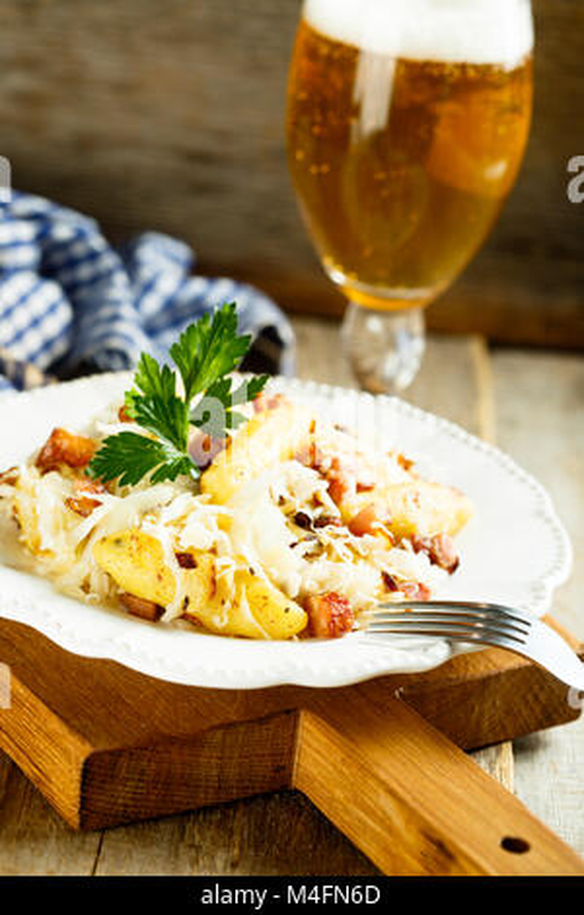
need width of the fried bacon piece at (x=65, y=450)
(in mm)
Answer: about 13mm
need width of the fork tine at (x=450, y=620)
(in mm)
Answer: about 3mm
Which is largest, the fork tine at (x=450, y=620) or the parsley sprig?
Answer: the parsley sprig
